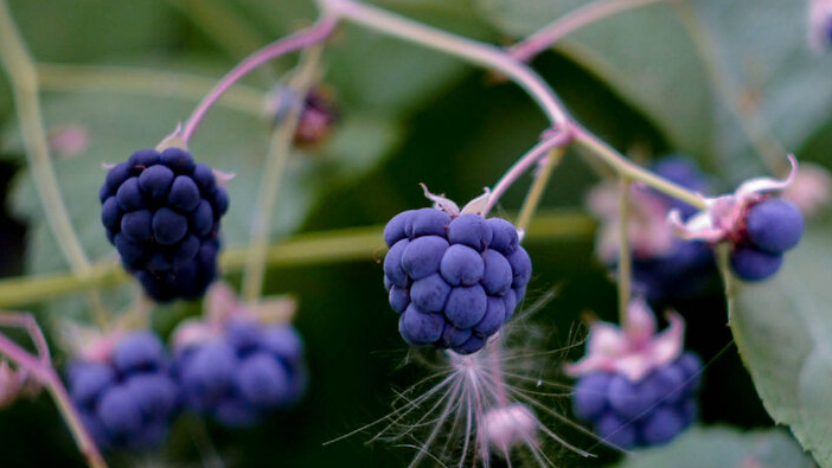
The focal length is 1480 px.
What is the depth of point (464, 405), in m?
0.132
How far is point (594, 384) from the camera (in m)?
0.143
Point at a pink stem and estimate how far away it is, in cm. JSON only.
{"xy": [257, 61], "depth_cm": 14.7}
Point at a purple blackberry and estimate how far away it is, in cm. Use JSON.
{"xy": [165, 220], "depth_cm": 12.8}
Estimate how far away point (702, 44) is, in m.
0.195
